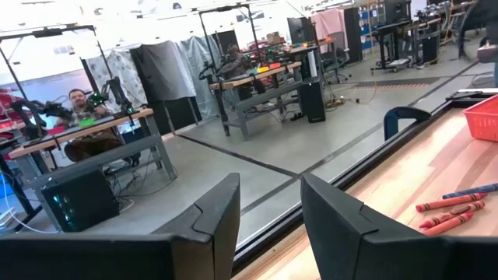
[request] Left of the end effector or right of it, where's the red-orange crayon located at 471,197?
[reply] Right!
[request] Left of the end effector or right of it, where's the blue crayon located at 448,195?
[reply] Right!
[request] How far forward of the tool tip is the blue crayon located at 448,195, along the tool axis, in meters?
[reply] 0.207 m forward.
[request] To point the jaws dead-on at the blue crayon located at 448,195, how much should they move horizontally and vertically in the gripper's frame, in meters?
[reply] You'd move 0.266 m right and 0.134 m down.
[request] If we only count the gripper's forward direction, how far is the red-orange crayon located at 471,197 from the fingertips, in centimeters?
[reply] It's 19.2 cm.
